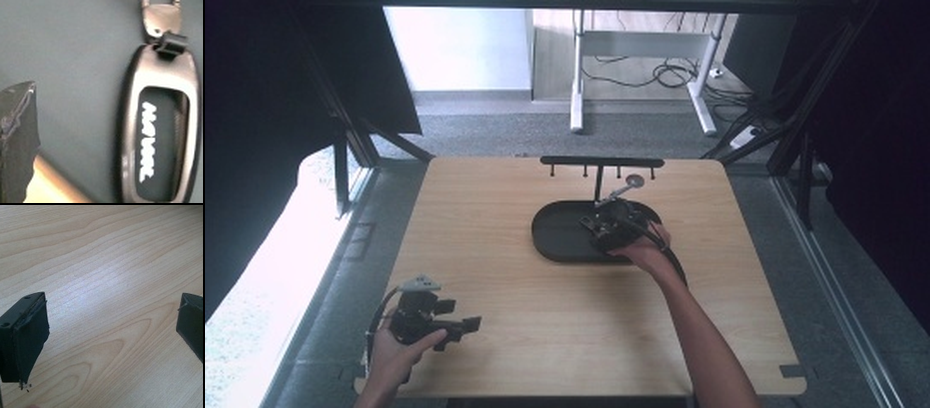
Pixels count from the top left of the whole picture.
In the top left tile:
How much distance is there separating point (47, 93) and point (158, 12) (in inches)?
3.08

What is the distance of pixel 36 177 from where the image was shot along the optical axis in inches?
6.30

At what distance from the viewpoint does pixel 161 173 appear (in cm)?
15.1

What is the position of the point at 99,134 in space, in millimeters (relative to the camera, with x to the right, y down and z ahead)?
(-1, 17, 166)

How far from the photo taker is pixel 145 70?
15.8 centimetres

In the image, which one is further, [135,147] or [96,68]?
[96,68]

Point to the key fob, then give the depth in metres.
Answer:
(160, 134), 0.154 metres

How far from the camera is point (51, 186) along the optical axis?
159 mm

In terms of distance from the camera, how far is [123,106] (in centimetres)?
15.7

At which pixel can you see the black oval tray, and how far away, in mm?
(9, 0), 179 mm

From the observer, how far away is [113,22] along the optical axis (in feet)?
0.588

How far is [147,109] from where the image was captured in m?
0.156

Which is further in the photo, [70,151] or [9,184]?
[70,151]

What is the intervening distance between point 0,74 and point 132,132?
77 mm

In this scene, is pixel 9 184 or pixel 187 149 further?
pixel 187 149

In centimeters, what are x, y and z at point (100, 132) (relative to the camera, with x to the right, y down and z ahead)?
(0.0, 1.6, 16.6)

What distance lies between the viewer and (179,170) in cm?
15.0

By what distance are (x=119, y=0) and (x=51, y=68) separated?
5.7 cm

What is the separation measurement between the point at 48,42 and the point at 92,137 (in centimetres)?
5.8
